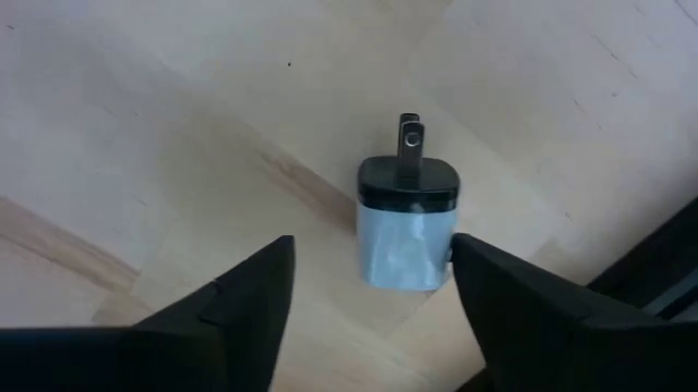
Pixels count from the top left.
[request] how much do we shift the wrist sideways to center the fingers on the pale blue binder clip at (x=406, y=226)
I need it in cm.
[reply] Lining my fingers up with the pale blue binder clip at (x=406, y=226) takes a sideways move of 0.6 centimeters to the right.
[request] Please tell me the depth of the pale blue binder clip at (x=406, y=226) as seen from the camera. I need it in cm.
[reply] The pale blue binder clip at (x=406, y=226) lies at roughly 10.4 centimeters from the camera.
